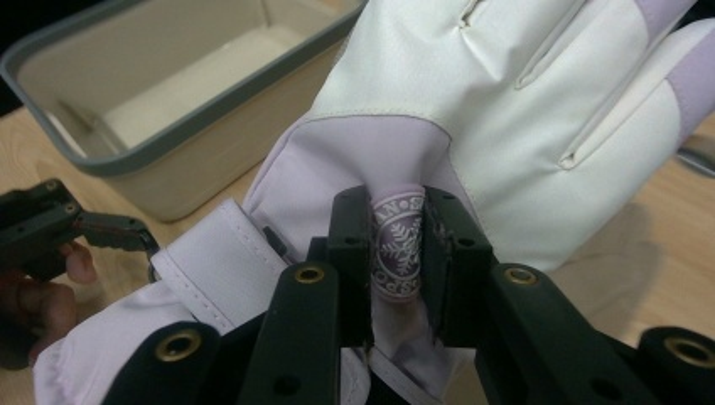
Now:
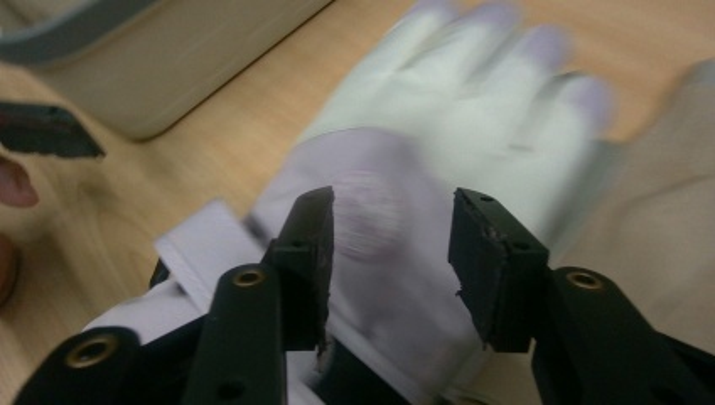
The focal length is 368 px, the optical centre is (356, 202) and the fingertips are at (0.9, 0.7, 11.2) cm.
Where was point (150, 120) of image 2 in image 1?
[180, 208]
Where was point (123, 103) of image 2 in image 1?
[163, 197]
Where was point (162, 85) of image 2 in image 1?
[193, 182]
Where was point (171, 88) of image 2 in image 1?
[198, 184]
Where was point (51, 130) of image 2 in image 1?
[129, 235]
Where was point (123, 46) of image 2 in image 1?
[172, 160]
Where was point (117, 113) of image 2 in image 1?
[157, 205]
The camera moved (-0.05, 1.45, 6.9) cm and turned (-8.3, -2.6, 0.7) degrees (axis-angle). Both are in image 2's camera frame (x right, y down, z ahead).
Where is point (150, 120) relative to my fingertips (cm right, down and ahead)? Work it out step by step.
Match in image 1: (180, 208)
Lens distortion: small
Corrected for the turn = (180, 208) rotated by (8.3, 2.6, -0.7) degrees = (199, 157)
Disparity in x = 199 - 150 = 49 px
Pixels from centre = 199 - 356 = -157 px
Depth = (focal length * move right - pixels from centre * move ahead) / disparity = (368 * (-0.05) - (-157) * 6.9) / 49 = (-18.4 - (-1083.3)) / 49 = 1064.9 / 49 = 21.7 cm
Right of the camera = (x - centre x) * depth / focal length = (150 - 356) * 21.7 / 368 = -12.1 cm
Down from the camera = (y - centre y) * depth / focal length = (120 - 202) * 21.7 / 368 = -4.8 cm
Offset = (right, down, depth) - fingertips = (-12.1, -4.8, 21.7) - (0.9, 0.7, 11.2) = (-13.0, -5.5, 10.5) cm
Between the fingers? no
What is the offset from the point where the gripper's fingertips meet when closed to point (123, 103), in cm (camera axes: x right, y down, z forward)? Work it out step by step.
Match in image 1: (163, 197)
Lens distortion: small
Corrected for the turn = (163, 197) rotated by (8.3, 2.6, -0.7) degrees = (181, 146)
Disparity in x = 181 - 123 = 58 px
Pixels from centre = 181 - 356 = -175 px
Depth = (focal length * move right - pixels from centre * move ahead) / disparity = (368 * (-0.05) - (-175) * 6.9) / 58 = (-18.4 - (-1207.5)) / 58 = 1189.1 / 58 = 20.5 cm
Right of the camera = (x - centre x) * depth / focal length = (123 - 356) * 20.5 / 368 = -13.0 cm
Down from the camera = (y - centre y) * depth / focal length = (103 - 202) * 20.5 / 368 = -5.5 cm
Offset = (right, down, depth) - fingertips = (-13.0, -5.5, 20.5) - (0.9, 0.7, 11.2) = (-13.9, -6.2, 9.3) cm
Between the fingers? no
